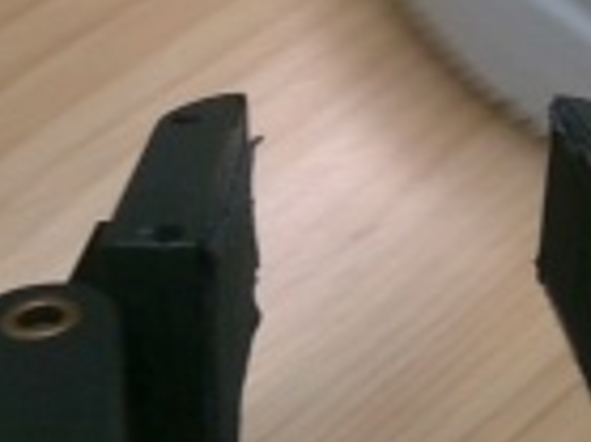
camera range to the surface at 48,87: 6.9 in
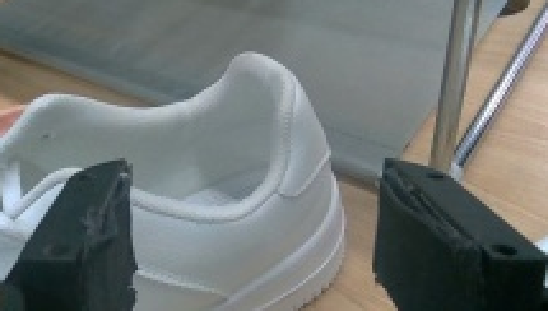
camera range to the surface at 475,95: 13.9 in
